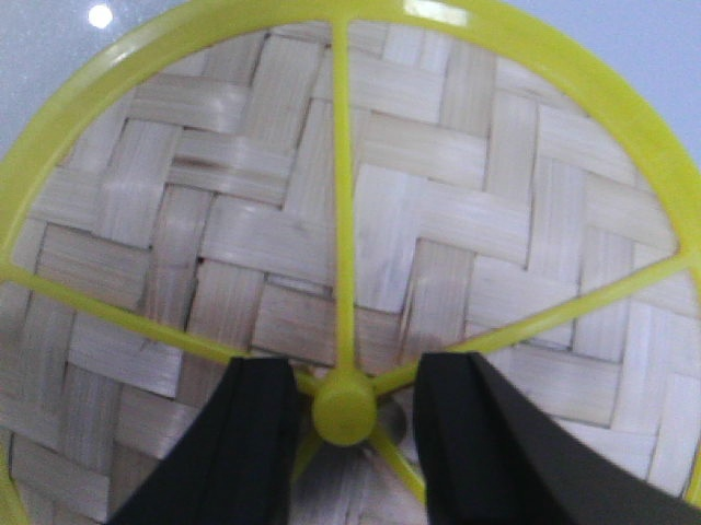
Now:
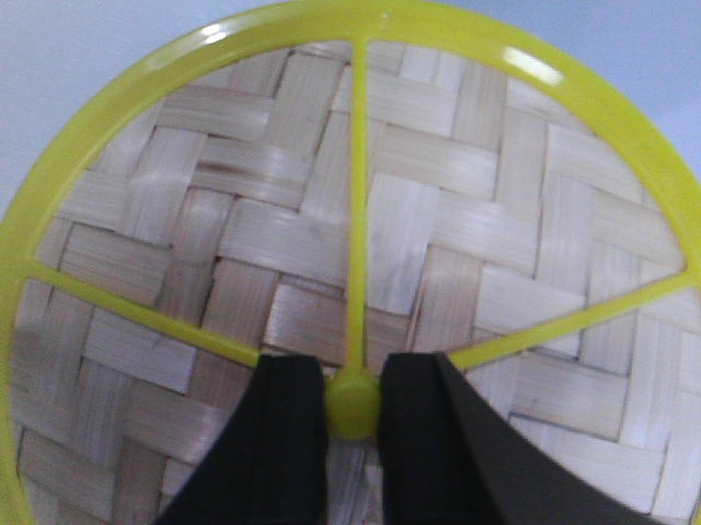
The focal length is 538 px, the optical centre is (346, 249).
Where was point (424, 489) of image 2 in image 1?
on the gripper
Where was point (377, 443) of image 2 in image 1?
moved
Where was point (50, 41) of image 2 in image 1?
out of view
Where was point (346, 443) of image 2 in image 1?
moved
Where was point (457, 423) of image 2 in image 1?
on the gripper
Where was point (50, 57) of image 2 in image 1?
out of view
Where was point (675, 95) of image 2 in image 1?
out of view
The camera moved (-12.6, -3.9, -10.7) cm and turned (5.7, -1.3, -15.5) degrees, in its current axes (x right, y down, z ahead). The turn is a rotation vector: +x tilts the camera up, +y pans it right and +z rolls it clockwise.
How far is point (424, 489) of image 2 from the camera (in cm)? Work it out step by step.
Match in image 1: it moves with the camera, so can't triangulate
Depth ≈ 8.3 cm
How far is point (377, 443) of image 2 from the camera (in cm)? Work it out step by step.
Match in image 1: it moved, so can't triangulate
Depth ≈ 11.0 cm
